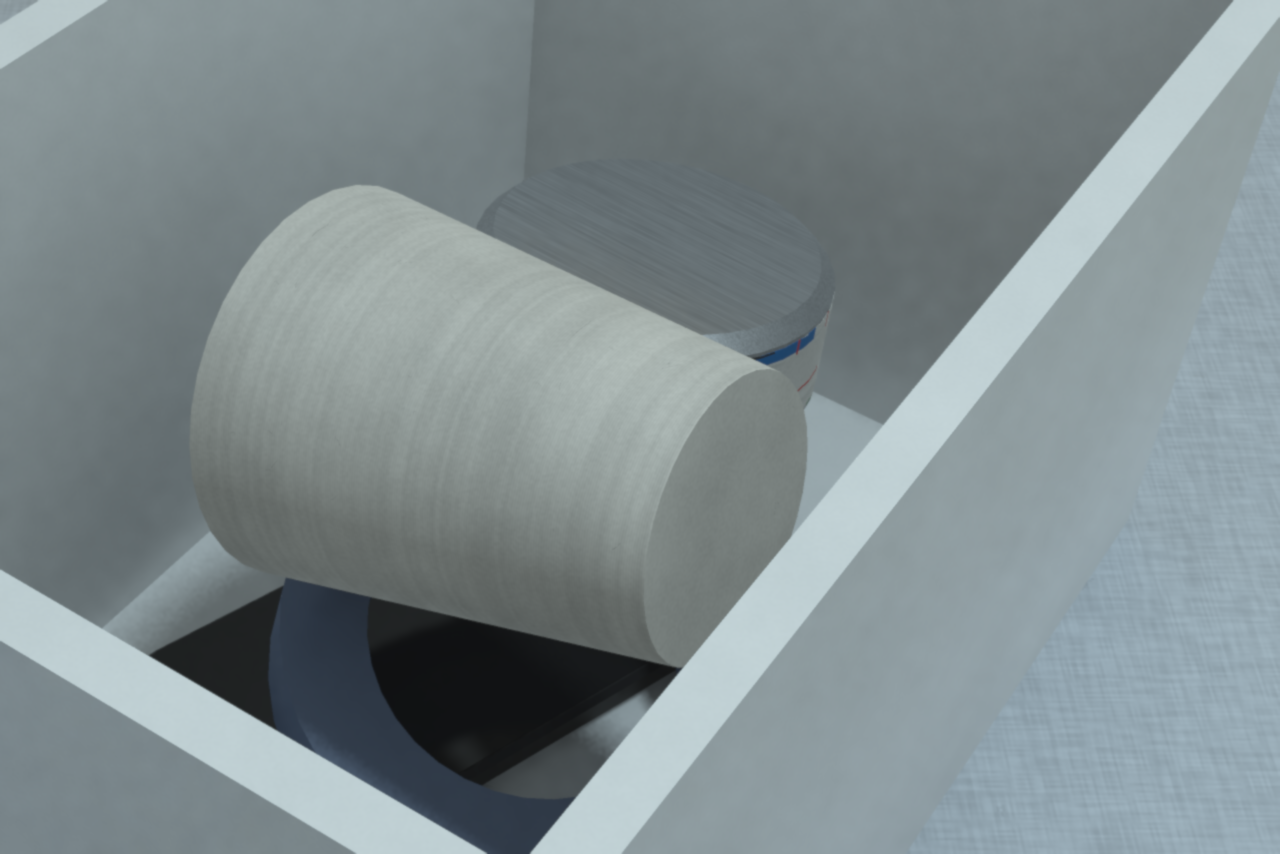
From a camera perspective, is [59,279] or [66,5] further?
[59,279]

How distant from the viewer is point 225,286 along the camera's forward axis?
0.525 m

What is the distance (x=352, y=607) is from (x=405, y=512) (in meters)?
0.074

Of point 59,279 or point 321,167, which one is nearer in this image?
point 59,279

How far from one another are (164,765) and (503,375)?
121 millimetres

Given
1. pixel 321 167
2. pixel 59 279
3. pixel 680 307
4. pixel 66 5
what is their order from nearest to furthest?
pixel 66 5 → pixel 59 279 → pixel 680 307 → pixel 321 167

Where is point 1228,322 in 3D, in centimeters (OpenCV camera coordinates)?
(17.4, -3.1, 66.7)

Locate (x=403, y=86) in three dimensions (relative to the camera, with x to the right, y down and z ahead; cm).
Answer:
(-5.8, -8.4, 55.7)

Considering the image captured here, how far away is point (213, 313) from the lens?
526mm

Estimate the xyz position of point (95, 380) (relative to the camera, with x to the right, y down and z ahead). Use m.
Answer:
(-0.119, -0.010, 0.495)

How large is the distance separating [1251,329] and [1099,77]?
17.4 cm

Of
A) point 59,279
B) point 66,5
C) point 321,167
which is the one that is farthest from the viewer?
point 321,167

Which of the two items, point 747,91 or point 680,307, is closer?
point 680,307

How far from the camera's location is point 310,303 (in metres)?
0.433

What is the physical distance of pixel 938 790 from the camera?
1.709ft

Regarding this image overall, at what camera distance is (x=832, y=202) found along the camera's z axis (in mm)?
582

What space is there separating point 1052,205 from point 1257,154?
21.3 cm

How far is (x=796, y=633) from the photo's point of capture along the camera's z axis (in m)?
0.339

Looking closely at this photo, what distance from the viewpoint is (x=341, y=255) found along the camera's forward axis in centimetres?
43.8

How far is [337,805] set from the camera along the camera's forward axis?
30.8cm

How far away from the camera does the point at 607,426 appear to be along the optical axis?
40.7 cm

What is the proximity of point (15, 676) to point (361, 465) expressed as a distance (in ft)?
0.352

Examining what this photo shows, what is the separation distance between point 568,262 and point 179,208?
0.087m
